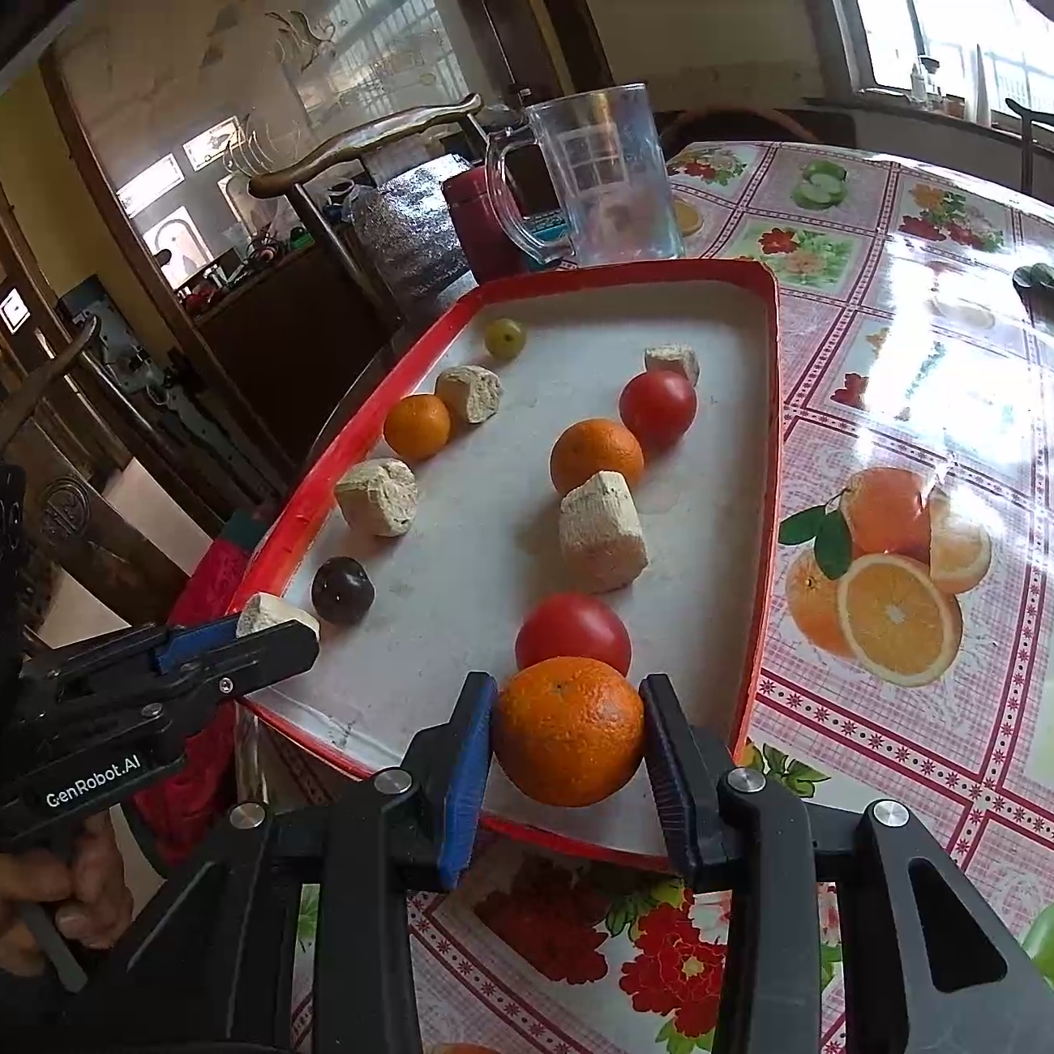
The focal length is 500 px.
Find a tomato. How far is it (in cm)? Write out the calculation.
Position in the image: (571, 623)
Endpoints: (520, 629), (628, 636)
Size in the image = √((628 − 520)² + (636 − 629)²) = 108 px
Real size ≈ 3.1 cm
Distance from the camera = focal length × real size ÷ size in the image = 500 × 3.1 ÷ 108 = 14.4 cm
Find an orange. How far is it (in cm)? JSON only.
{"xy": [566, 718], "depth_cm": 10.0}
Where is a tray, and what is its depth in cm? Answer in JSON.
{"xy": [458, 587], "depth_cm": 19.1}
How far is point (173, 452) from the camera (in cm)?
57.3
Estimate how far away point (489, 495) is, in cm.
21.7
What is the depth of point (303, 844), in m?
0.064
